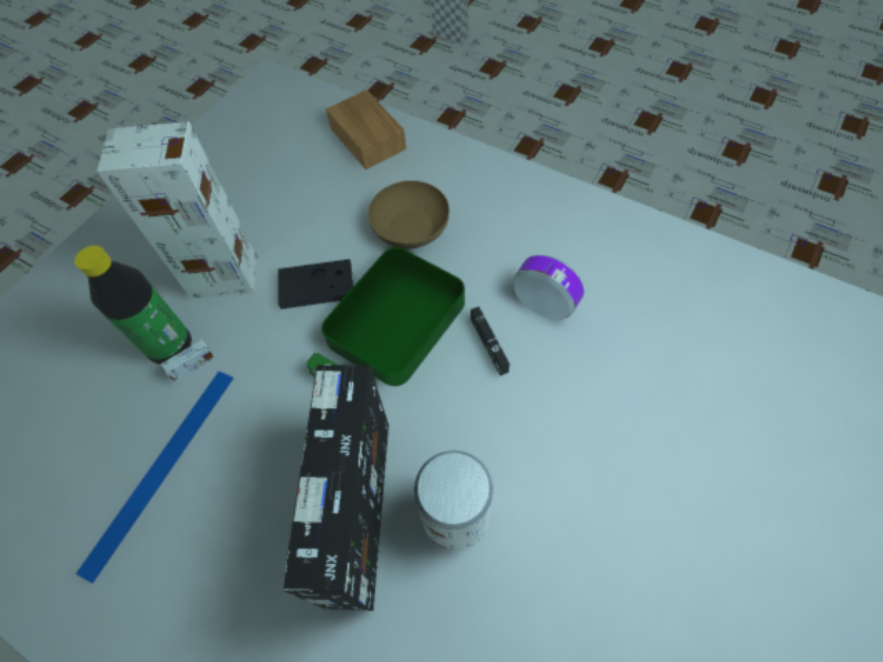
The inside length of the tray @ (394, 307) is 15.6 cm.
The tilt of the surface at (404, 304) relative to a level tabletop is 0°.
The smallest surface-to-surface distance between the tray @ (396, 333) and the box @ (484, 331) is 1.7 cm.
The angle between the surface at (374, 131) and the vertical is 90°.
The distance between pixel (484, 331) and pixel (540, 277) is 9.4 cm.
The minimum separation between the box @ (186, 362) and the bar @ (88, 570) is 2.1 cm.
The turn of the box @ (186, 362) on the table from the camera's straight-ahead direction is 57°.
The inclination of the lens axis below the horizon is 60°.
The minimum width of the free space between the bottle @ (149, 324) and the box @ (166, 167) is 4.1 cm.
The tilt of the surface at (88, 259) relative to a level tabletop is 1°.
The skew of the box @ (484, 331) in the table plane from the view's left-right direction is 67°.
